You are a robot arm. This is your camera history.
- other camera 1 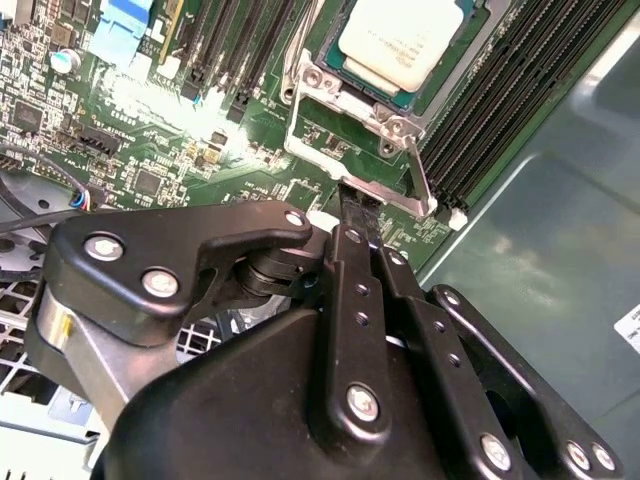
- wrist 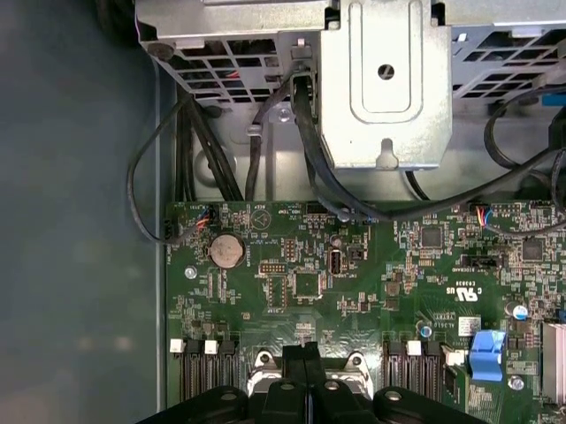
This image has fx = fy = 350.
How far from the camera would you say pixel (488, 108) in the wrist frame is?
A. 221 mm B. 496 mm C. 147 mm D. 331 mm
A. 221 mm
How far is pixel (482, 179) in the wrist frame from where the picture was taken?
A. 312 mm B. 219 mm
B. 219 mm
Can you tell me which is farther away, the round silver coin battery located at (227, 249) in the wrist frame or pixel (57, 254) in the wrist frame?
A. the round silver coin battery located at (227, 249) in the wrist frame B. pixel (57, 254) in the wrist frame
A. the round silver coin battery located at (227, 249) in the wrist frame
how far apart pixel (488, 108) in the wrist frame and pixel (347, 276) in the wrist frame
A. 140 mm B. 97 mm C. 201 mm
A. 140 mm
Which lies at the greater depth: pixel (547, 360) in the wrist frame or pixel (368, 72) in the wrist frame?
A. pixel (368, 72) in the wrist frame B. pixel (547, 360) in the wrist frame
B. pixel (547, 360) in the wrist frame
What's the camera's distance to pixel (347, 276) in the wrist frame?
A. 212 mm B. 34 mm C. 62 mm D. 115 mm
A. 212 mm
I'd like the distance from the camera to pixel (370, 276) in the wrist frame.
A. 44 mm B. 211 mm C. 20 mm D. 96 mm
B. 211 mm
